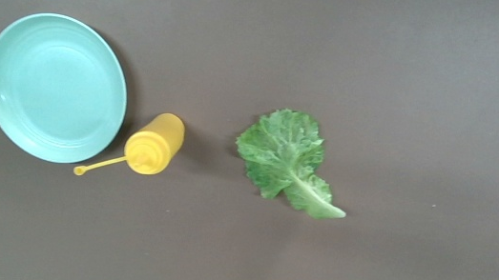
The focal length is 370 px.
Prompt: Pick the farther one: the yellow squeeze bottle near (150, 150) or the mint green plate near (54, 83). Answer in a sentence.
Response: Of the yellow squeeze bottle near (150, 150) and the mint green plate near (54, 83), the one sitting further away is the mint green plate.

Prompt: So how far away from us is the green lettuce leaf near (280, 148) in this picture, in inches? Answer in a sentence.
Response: Relative to the camera, the green lettuce leaf near (280, 148) sits at a depth of 19.5 inches.

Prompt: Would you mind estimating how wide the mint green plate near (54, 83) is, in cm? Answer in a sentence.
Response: The mint green plate near (54, 83) is roughly 19.9 centimeters across.

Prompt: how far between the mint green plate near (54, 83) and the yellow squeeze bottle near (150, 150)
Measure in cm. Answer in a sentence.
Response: Going straight from the mint green plate near (54, 83) to the yellow squeeze bottle near (150, 150) covers 22.9 centimeters.

